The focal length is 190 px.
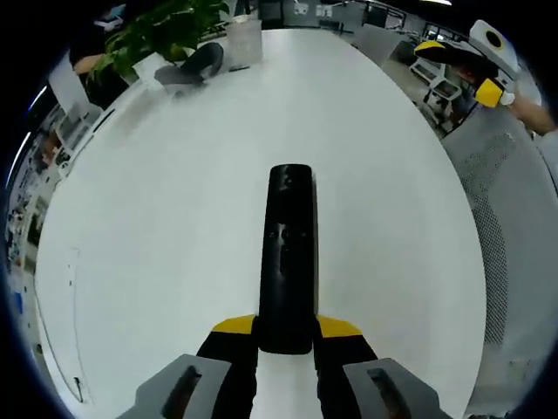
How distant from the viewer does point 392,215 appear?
158 mm

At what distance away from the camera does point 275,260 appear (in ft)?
0.40

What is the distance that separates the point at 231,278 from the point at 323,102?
26.1 cm

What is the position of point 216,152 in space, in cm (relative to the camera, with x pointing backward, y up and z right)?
(-19.0, 8.5, -8.4)

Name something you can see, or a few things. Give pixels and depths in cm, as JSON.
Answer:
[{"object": "remote", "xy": [286, 257], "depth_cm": 12.1}, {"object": "white tabletop", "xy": [157, 227], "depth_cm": 15.7}]

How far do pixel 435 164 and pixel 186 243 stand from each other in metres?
0.32

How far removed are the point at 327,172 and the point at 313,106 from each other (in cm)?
12.5

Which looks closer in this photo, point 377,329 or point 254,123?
point 377,329

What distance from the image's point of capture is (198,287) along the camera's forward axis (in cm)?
13.6

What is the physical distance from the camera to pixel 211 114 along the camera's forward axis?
0.22 meters

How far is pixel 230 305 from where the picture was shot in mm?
131

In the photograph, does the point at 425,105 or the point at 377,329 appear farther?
the point at 425,105

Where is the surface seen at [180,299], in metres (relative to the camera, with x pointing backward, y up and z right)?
(-0.131, -0.064, -0.094)

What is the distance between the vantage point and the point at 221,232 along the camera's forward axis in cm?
15.4

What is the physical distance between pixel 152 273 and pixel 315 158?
203 mm

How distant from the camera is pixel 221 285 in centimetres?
13.7

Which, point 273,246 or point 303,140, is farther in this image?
point 303,140

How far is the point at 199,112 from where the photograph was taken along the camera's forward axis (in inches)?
9.08
